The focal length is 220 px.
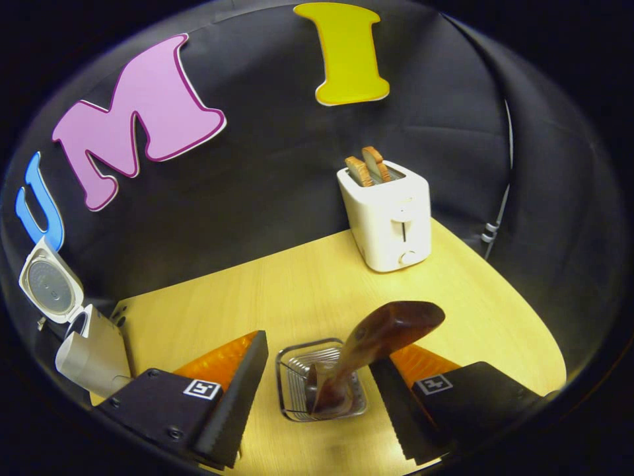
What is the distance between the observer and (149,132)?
0.220m

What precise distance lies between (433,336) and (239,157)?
0.441 metres

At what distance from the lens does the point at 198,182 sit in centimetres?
33.3

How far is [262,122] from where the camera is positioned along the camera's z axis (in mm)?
300

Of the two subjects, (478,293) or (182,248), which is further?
(182,248)

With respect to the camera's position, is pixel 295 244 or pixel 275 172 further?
pixel 295 244

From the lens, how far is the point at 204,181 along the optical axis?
1.106ft

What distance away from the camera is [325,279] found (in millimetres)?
399

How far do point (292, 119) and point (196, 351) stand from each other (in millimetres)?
518

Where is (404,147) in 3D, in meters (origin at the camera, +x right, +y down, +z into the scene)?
(0.195, -0.226, 0.403)

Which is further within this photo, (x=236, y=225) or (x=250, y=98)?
(x=236, y=225)

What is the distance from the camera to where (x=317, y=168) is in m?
0.401

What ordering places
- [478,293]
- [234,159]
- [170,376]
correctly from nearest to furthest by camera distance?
[170,376], [478,293], [234,159]

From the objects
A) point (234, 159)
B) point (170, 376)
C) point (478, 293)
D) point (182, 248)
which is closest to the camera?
point (170, 376)

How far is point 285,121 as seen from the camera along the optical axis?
0.313 meters

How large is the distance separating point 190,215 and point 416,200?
41.0 cm

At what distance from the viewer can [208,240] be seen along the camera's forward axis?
1.440ft

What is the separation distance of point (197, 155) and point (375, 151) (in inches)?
12.42

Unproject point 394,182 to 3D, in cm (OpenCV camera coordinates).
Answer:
(11.8, -9.6, 29.7)

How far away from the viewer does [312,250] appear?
0.493m

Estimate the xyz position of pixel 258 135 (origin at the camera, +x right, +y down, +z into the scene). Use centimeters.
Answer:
(-9.7, -19.9, 31.5)

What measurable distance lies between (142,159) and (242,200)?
22.1 cm

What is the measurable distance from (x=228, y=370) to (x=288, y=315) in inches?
10.81
